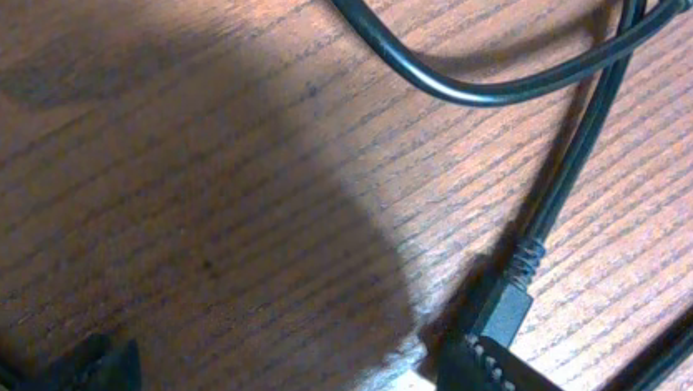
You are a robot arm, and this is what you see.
I need to know if the small plug at pixel x=507, y=313 is closer than 25 centimeters to the camera. -> Yes.
What depth would a depth sensor at the camera report for the spot at x=153, y=177? In centimeters, please. -> Roughly 9.6 centimeters.
How far into the scene is the spot at x=341, y=238, counting from the camera? In centimeters, please. -> Roughly 10.7 centimeters.
